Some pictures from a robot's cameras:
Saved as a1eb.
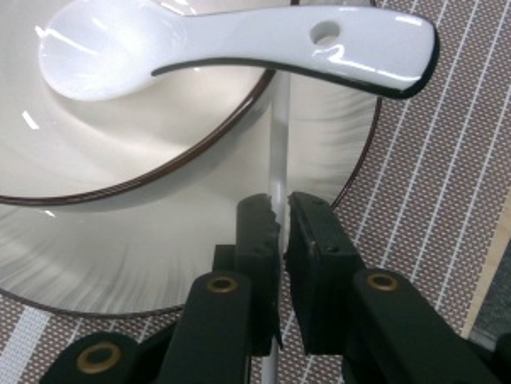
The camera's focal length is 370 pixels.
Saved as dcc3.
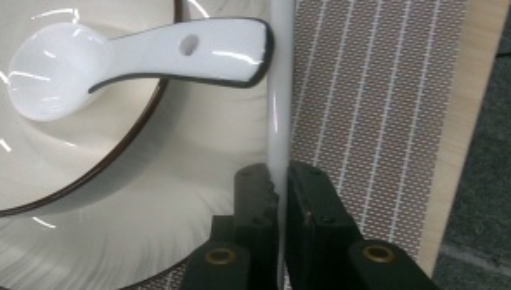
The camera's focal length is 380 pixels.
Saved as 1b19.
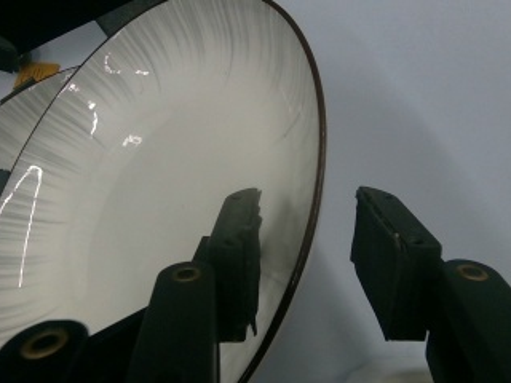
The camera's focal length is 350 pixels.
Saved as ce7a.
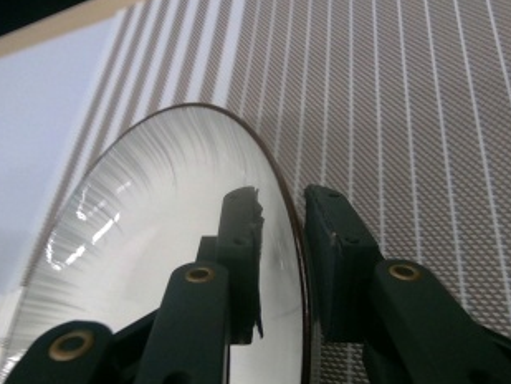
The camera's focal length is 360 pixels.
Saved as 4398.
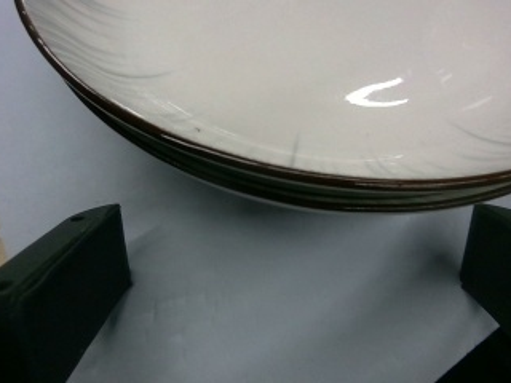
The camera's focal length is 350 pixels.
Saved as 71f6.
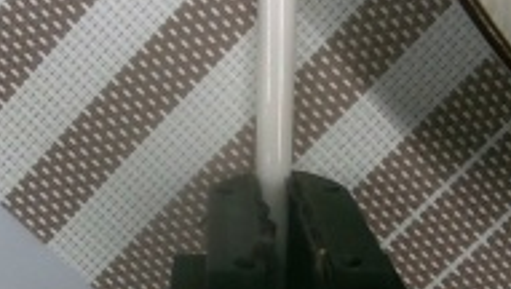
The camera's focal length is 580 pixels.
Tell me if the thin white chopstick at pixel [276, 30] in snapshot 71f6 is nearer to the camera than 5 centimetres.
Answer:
no
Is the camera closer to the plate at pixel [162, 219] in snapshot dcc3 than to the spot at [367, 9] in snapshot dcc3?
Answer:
yes
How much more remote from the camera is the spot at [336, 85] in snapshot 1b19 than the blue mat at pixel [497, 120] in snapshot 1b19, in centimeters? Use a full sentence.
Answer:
With the blue mat at pixel [497, 120] in snapshot 1b19 set to zero depth, the spot at [336, 85] in snapshot 1b19 sits at 3.2 centimetres.
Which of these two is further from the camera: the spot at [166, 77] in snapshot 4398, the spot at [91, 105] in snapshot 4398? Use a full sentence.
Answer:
Ranking the spot at [166, 77] in snapshot 4398 and the spot at [91, 105] in snapshot 4398 by depth, the farther comes out as the spot at [166, 77] in snapshot 4398.
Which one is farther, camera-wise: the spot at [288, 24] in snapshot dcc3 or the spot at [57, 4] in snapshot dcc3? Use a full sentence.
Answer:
When the spot at [288, 24] in snapshot dcc3 and the spot at [57, 4] in snapshot dcc3 are compared by camera distance, the farther is the spot at [57, 4] in snapshot dcc3.
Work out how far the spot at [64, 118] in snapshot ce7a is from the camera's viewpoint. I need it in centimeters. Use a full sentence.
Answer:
The range from the camera to the spot at [64, 118] in snapshot ce7a is 30.3 centimetres.
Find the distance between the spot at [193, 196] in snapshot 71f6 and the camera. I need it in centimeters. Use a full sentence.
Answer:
Relative to the camera, the spot at [193, 196] in snapshot 71f6 sits at a depth of 10.8 centimetres.
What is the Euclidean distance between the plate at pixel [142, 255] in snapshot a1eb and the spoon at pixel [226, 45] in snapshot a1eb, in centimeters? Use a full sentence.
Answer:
Taking depth into account, the plate at pixel [142, 255] in snapshot a1eb and the spoon at pixel [226, 45] in snapshot a1eb are 8.5 centimetres apart.
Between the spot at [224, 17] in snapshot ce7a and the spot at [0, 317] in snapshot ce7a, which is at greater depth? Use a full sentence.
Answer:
Between the spot at [224, 17] in snapshot ce7a and the spot at [0, 317] in snapshot ce7a, the greater distance from the camera belongs to the spot at [224, 17] in snapshot ce7a.
